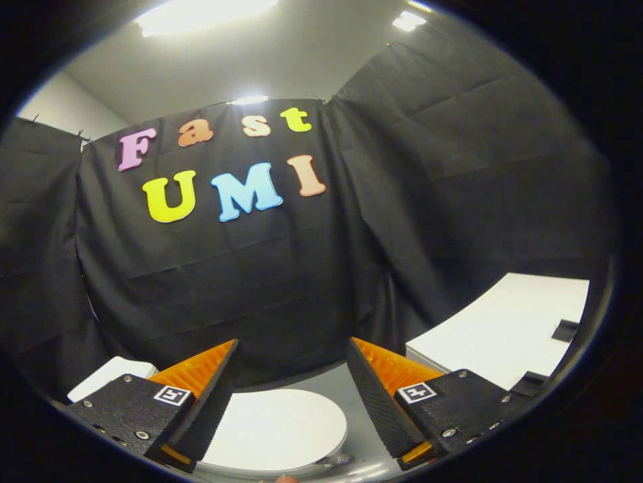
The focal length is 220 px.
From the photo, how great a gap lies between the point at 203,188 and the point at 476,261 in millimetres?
1409

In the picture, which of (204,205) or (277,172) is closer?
(204,205)

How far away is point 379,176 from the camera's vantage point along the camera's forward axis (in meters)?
1.127

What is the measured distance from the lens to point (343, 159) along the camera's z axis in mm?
1336

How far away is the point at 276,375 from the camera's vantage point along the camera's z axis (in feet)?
3.528

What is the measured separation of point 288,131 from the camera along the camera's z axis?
135.7 cm

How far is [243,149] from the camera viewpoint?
1.215 metres

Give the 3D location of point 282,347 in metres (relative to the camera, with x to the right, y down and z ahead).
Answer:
(-0.207, 0.691, 1.107)

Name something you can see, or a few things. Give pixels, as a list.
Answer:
- white table [506,329]
- white toilet lid [272,429]
- white tank [112,374]

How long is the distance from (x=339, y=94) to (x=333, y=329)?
1895 mm

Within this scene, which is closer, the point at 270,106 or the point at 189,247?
the point at 189,247

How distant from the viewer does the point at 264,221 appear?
119.5cm

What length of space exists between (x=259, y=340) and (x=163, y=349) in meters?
0.574

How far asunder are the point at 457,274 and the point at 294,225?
2.949ft

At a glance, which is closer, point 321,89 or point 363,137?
point 363,137

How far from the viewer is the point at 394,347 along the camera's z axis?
105.8cm

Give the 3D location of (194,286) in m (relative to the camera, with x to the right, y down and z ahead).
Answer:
(-0.661, 0.265, 0.992)

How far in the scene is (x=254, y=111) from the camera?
1300mm
